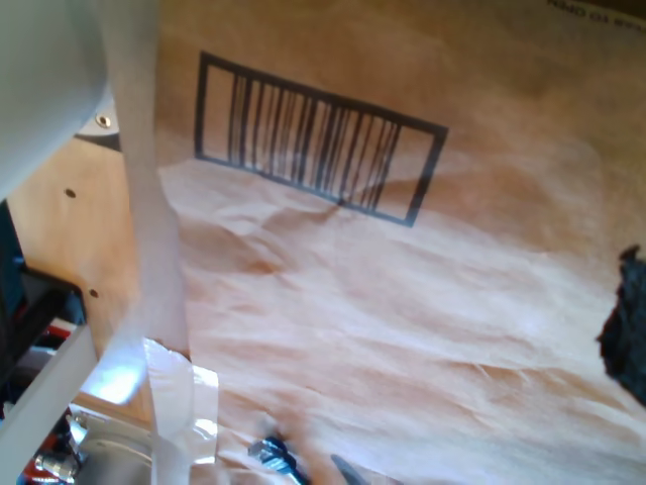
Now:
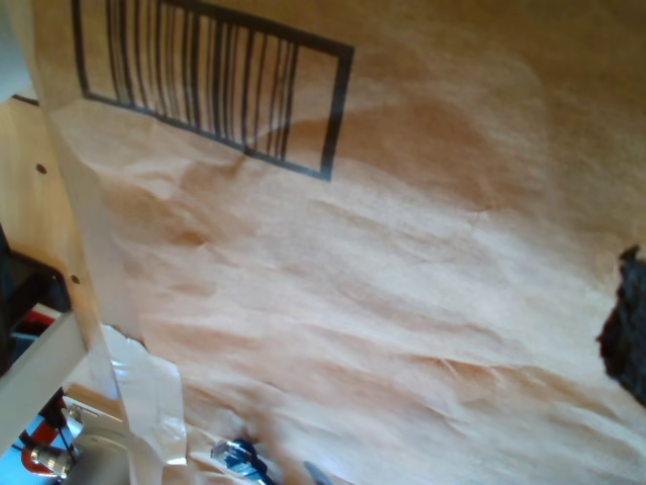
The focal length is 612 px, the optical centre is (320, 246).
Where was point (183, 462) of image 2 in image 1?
[211, 460]
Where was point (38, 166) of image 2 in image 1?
[67, 190]
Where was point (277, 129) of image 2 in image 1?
[372, 187]
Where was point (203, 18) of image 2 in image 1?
[320, 103]
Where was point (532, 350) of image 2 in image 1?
[560, 355]
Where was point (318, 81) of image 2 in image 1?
[414, 152]
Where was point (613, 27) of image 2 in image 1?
out of view
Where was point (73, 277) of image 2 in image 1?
[91, 291]
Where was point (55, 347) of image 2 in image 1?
[72, 357]
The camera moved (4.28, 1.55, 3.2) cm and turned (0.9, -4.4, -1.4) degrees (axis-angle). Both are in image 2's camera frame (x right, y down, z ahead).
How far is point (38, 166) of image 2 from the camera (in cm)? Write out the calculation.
Match in image 1: (67, 190)
Lens distortion: small
Without the rotation = (67, 190) rotated by (-0.9, 4.4, 1.4) degrees = (122, 196)
Parallax in x = 122 − 38 = 84 px
Pixels from centre = 122 − 320 = -198 px
Depth = (focal length × move right − pixels from centre × move ahead) / parallax = (612 × 4.28 − (-198) × 3.2) / 84 = (2619.36 − (-633.6)) / 84 = 3252.96 / 84 = 38.7 cm
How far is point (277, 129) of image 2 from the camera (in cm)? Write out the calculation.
Match in image 1: (372, 187)
Lens distortion: small
Without the rotation = (372, 187) rotated by (-0.9, 4.4, 1.4) degrees = (421, 198)
Parallax in x = 421 − 277 = 144 px
Pixels from centre = 421 − 320 = 101 px
Depth = (focal length × move right − pixels from centre × move ahead) / parallax = (612 × 4.28 − 101 × 3.2) / 144 = (2619.36 − 323.2) / 144 = 2296.16 / 144 = 15.9 cm
